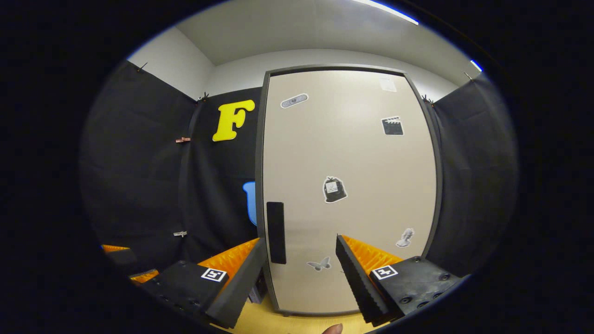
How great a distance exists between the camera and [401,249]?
218 mm

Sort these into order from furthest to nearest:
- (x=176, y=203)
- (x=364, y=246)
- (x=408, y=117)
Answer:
(x=176, y=203), (x=408, y=117), (x=364, y=246)

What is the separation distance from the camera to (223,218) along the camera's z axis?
2.442 feet

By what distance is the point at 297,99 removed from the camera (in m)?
0.292

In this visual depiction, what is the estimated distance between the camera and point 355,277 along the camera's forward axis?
72 mm

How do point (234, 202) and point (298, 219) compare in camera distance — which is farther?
point (234, 202)

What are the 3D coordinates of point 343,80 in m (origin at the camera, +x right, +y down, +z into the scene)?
(0.106, -0.236, 0.275)

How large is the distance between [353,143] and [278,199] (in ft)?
0.610

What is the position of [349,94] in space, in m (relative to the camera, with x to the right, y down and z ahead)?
(0.111, -0.187, 0.270)

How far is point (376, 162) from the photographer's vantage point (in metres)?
0.249

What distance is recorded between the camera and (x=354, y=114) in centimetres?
26.5

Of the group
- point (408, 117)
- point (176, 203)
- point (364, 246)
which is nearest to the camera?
point (364, 246)

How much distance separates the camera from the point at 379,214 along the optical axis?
0.783ft

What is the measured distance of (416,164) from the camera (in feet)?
0.752

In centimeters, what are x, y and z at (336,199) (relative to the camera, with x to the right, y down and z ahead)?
(6.9, 6.0, 25.8)

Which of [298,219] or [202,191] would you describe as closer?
[298,219]

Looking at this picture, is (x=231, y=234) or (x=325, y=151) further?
(x=231, y=234)

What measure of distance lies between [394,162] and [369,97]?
16.6cm

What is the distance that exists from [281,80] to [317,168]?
10.42 inches

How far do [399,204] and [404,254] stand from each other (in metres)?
0.144

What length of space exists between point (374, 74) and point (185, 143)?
1.026 meters

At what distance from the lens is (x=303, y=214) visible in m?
0.265

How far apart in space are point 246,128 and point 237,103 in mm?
241
